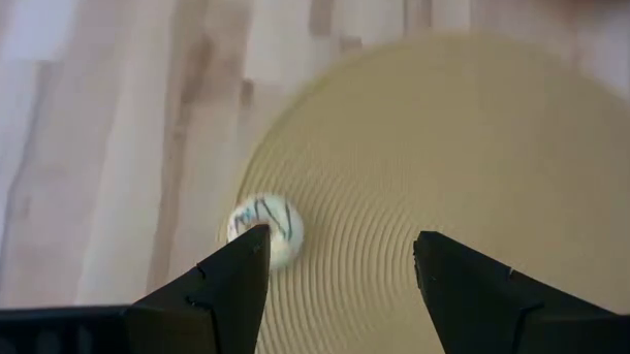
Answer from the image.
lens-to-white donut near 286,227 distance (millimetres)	212
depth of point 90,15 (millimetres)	253
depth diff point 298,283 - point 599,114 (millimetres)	-38
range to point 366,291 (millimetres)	225
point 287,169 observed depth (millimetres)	237
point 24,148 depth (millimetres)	231
